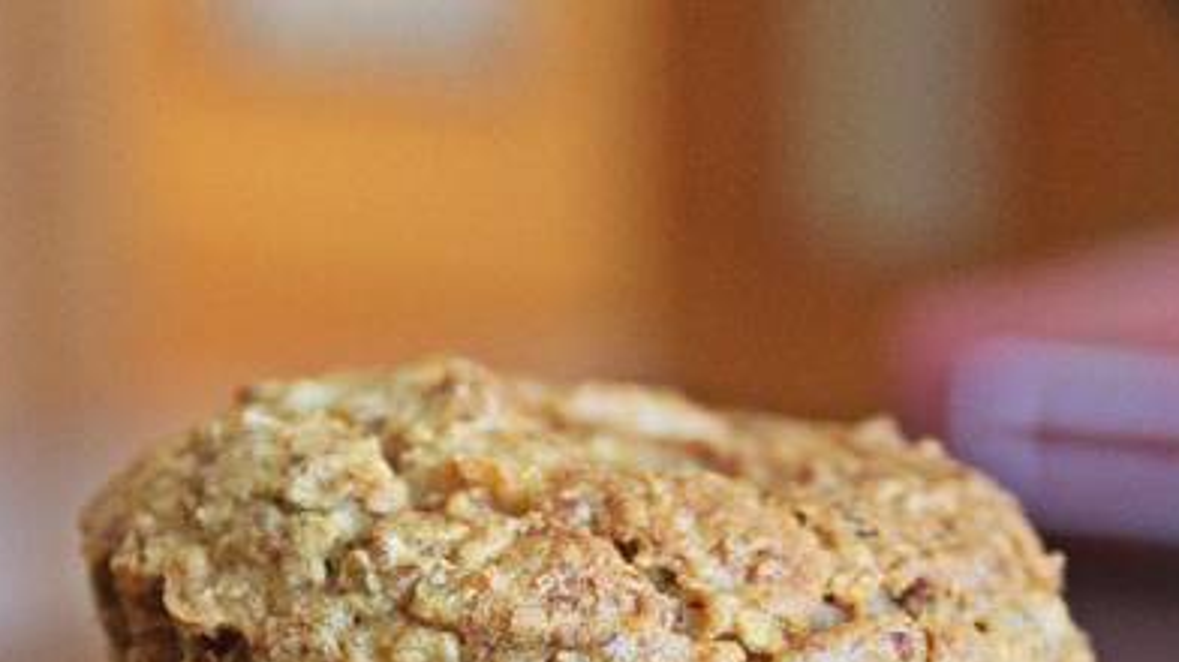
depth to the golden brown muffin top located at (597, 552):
35 cm
